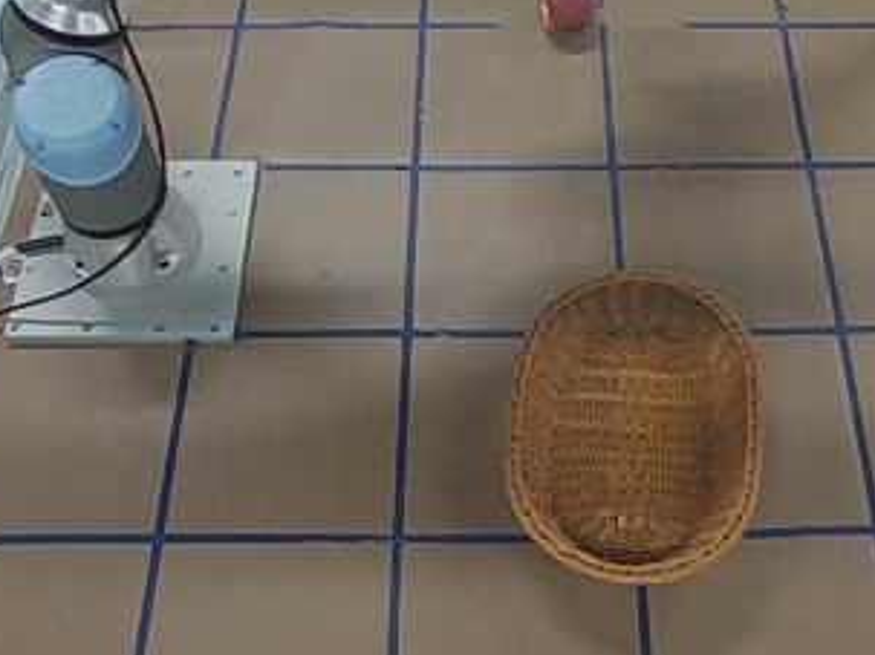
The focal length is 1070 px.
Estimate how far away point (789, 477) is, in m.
1.091
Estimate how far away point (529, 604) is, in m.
1.030
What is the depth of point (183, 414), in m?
1.136
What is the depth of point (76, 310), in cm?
118.1
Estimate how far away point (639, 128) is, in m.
1.327
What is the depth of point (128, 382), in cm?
115.1
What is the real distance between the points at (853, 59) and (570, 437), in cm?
67.9
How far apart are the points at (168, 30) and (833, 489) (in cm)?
102.3
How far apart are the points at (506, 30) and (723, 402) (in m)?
0.627
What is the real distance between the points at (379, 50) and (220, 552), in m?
0.705
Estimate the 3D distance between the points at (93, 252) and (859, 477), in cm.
84.1
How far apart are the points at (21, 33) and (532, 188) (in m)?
0.571
